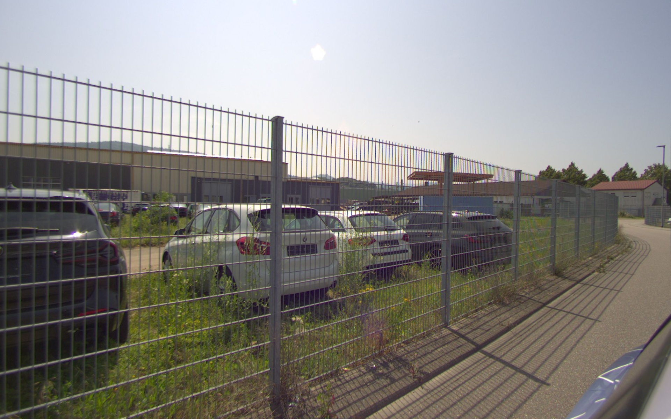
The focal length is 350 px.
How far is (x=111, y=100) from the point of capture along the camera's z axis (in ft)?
6.23

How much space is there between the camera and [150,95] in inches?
76.7

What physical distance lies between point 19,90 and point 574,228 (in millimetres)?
10755

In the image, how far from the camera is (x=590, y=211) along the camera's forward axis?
10299mm

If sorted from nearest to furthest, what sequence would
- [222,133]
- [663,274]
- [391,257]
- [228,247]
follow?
[222,133]
[228,247]
[391,257]
[663,274]

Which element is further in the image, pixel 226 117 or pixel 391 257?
pixel 391 257

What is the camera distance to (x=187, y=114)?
2.16 meters

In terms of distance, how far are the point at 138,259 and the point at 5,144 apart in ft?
154

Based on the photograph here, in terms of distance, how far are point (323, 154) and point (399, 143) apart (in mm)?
1045

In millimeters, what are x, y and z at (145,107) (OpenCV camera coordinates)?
(-1107, -563, 2066)

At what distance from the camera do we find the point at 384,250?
6.64m

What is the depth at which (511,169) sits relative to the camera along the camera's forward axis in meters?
5.62

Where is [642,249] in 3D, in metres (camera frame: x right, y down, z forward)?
(11.59, 1.59, 12.92)

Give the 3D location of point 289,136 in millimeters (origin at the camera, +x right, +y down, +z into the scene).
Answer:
(-318, -506, 2638)

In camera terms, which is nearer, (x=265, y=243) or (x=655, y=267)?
(x=265, y=243)

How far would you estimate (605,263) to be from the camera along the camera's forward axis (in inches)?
365

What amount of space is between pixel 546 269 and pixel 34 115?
8.34m

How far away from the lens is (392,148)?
3497 mm

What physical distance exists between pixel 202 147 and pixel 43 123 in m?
0.78

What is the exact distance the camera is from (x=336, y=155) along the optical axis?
3003 millimetres

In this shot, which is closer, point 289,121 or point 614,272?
point 289,121

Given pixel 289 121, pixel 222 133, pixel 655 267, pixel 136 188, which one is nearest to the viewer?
pixel 136 188

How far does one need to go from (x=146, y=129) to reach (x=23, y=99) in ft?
1.78
